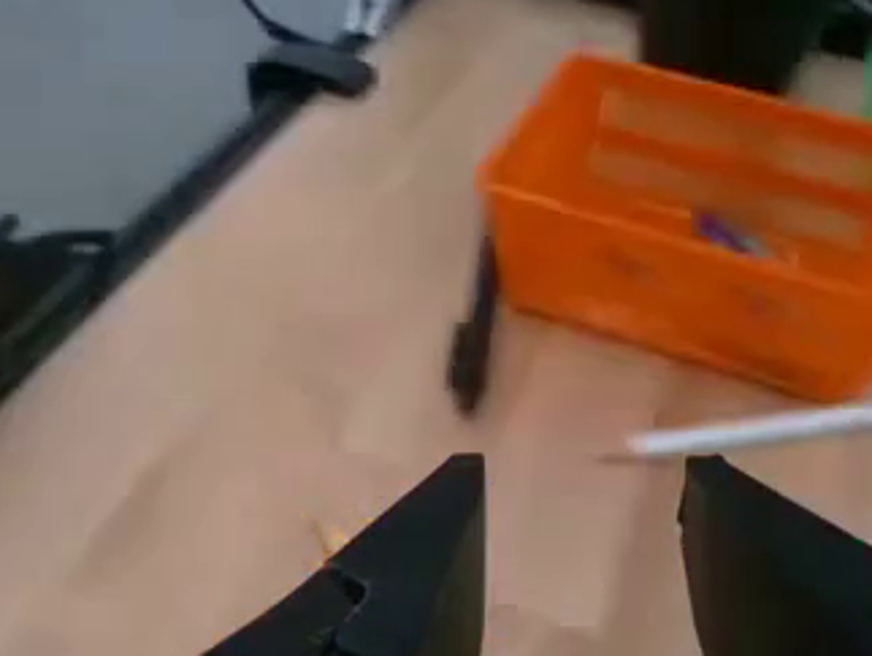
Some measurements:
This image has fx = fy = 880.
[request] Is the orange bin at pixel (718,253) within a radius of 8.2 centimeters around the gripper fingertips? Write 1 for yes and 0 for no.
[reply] 0
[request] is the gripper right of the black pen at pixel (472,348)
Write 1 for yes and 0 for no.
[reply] 1
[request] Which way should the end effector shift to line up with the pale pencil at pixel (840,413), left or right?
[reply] Right
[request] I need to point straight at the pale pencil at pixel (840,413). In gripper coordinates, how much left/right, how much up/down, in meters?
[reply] Right by 0.098 meters, down by 0.071 meters
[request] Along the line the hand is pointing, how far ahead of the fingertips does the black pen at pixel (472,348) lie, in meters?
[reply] 0.181 meters
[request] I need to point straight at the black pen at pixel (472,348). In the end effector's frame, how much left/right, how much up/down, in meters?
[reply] Left by 0.026 meters, down by 0.052 meters
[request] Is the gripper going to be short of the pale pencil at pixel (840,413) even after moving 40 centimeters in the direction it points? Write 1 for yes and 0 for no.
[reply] 0
